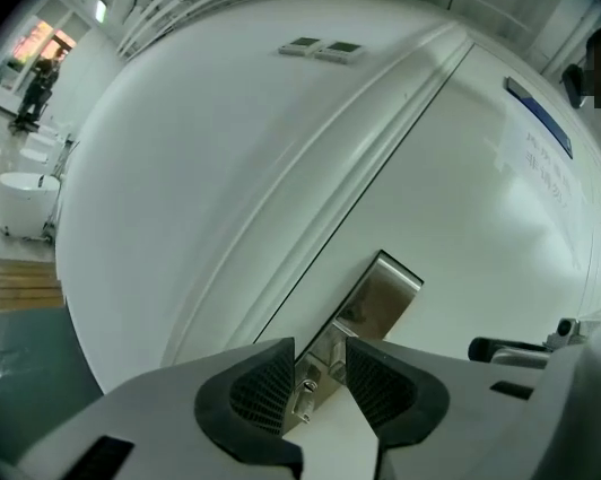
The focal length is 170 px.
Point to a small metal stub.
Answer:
(301, 398)

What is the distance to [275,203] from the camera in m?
0.210

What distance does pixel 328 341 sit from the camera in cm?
17.8

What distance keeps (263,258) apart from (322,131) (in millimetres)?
182

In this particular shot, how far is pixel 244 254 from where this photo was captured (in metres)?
0.212

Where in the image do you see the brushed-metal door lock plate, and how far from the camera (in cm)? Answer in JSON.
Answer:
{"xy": [383, 291], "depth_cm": 17.5}

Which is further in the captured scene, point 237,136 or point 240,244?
point 237,136

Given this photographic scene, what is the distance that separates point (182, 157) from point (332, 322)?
0.410 m

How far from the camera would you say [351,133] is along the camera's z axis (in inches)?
8.20

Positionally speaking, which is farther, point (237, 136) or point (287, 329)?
point (237, 136)

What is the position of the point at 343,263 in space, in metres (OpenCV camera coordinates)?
(0.053, 0.029, 0.201)

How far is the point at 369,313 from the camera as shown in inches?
6.88

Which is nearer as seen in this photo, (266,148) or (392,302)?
(392,302)

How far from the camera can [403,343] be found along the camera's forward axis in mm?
167

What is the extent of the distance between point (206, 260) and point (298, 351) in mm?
176

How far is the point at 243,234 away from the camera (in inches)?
8.33

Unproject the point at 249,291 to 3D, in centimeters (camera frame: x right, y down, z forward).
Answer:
(-6.8, 6.6, 21.2)

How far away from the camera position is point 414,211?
190 mm

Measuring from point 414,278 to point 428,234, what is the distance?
6.1 cm
